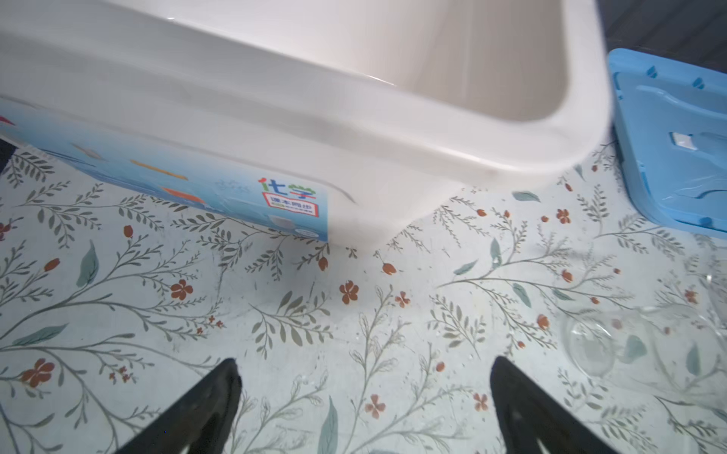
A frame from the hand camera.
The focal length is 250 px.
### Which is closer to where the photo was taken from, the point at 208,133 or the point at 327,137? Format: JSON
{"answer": "point at 327,137"}

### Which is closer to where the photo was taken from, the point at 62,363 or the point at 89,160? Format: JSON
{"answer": "point at 89,160"}

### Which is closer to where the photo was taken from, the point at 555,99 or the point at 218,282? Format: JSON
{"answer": "point at 555,99"}

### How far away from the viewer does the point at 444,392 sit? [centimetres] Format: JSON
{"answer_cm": 19.7}

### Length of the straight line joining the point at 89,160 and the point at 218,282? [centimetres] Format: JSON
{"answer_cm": 10.3}

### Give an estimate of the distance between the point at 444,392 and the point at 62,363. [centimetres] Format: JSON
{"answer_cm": 26.8}

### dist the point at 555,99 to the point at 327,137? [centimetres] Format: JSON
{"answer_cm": 6.3}

